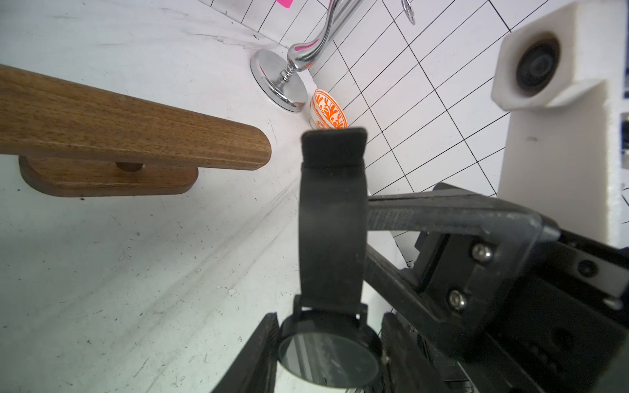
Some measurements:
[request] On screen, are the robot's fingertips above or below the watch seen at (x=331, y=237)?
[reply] Below.
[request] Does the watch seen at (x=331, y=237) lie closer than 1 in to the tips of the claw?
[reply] No.
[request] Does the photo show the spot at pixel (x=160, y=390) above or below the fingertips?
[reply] Below.
